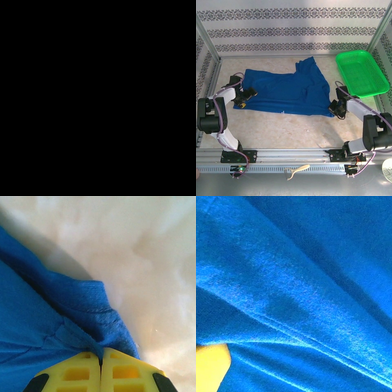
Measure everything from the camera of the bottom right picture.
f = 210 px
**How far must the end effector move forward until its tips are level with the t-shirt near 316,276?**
0.5 inches

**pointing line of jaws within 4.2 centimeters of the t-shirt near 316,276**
yes

